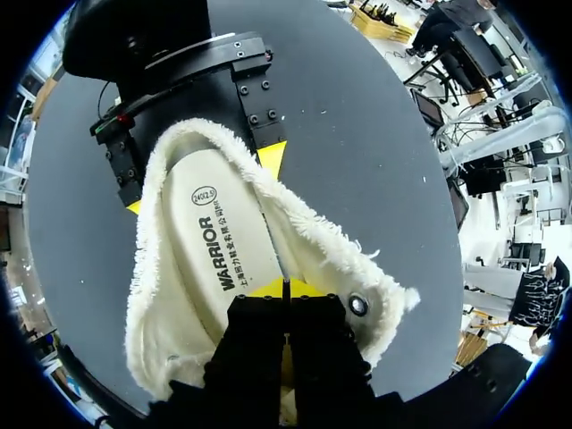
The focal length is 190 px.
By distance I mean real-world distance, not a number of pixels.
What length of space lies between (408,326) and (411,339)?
2.9 cm

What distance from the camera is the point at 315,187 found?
14.8cm

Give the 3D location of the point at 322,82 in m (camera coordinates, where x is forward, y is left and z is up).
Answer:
(0.158, -0.035, 0.129)

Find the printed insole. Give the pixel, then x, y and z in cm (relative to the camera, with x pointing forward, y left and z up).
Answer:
[224, 251], at (11.2, 4.0, -2.6)

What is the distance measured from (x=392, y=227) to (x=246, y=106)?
15.9cm

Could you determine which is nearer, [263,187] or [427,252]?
[263,187]

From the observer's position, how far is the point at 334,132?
0.510ft

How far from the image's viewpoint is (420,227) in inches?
6.56

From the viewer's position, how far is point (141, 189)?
0.319 ft

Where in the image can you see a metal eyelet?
[357, 307]

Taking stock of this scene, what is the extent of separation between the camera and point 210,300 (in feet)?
0.35

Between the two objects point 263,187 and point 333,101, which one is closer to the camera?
point 263,187

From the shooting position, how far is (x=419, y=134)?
0.18 m

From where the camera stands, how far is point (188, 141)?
101 millimetres

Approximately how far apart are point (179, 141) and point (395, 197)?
18.6cm

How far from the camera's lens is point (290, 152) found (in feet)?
0.48

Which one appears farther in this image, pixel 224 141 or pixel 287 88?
pixel 287 88

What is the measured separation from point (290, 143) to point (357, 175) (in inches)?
2.49

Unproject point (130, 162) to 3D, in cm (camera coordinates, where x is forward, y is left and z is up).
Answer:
(8.9, 10.4, 3.1)
